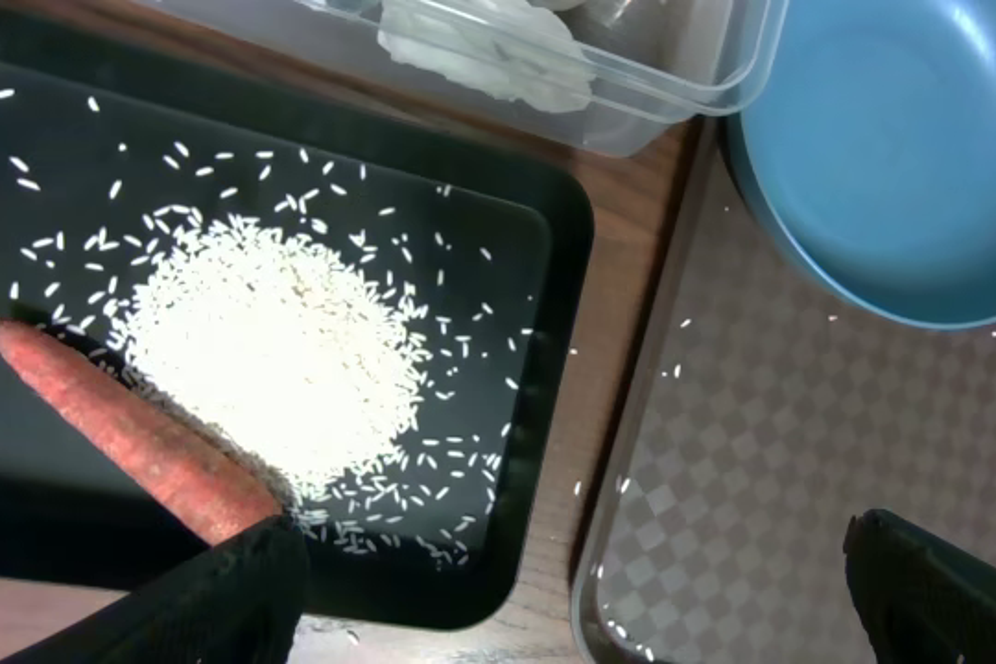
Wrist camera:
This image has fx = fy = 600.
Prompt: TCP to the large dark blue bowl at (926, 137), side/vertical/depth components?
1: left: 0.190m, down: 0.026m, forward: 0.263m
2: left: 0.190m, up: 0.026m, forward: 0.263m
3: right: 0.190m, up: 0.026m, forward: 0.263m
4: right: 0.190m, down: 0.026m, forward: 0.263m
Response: 3

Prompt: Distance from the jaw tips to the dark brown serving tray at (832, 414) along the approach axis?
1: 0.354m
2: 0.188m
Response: 2

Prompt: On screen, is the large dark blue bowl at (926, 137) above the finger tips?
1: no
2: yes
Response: 2

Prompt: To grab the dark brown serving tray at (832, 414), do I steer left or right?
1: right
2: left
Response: 1

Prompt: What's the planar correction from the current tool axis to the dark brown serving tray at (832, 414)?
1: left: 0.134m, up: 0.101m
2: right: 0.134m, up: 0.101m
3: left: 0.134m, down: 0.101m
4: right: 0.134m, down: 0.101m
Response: 4

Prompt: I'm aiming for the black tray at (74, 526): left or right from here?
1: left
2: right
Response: 1

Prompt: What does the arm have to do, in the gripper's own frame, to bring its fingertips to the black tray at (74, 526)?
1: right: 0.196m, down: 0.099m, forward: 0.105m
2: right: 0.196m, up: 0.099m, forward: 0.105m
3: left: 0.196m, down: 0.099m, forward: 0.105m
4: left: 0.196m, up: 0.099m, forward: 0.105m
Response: 3

